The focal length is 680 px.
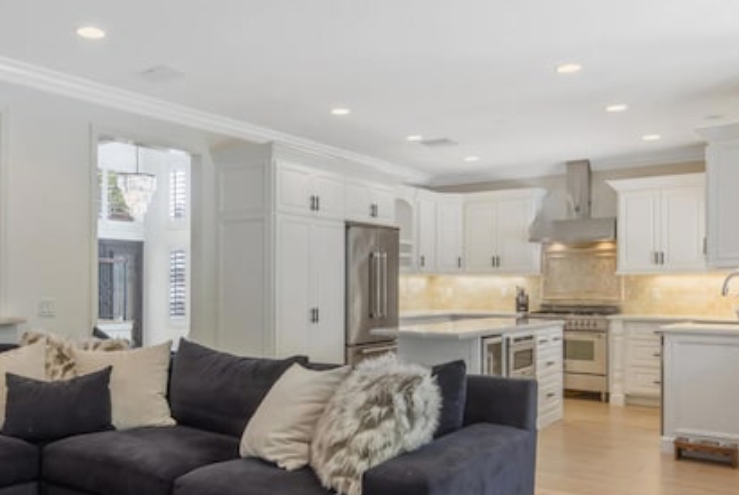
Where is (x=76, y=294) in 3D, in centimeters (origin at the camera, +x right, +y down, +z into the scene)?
(-204, 32, 457)

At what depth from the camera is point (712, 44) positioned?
4248mm

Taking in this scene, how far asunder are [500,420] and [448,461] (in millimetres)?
678

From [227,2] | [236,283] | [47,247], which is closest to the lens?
[227,2]

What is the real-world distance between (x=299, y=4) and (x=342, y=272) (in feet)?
10.5

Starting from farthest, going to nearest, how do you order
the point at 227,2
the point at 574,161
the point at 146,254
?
1. the point at 146,254
2. the point at 574,161
3. the point at 227,2

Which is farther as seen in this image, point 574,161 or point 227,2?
point 574,161

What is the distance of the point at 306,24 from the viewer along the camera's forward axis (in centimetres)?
371

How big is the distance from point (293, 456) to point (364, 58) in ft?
8.52

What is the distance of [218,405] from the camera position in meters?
3.30

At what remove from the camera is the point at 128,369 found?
350 centimetres

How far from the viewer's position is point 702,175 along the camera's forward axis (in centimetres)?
706

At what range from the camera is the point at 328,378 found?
281 cm

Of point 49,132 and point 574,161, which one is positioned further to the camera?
point 574,161

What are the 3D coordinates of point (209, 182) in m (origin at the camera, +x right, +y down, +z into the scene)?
(-1.37, -0.55, 5.74)

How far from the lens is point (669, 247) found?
285 inches

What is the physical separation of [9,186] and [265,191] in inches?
78.4

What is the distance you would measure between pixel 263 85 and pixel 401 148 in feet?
8.44

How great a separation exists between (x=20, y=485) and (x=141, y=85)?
2828mm

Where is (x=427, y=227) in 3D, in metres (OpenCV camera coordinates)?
(0.66, -0.22, 8.17)

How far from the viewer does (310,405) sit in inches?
108

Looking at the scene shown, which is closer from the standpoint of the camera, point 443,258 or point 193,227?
point 193,227

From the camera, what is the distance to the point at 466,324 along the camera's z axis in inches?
217
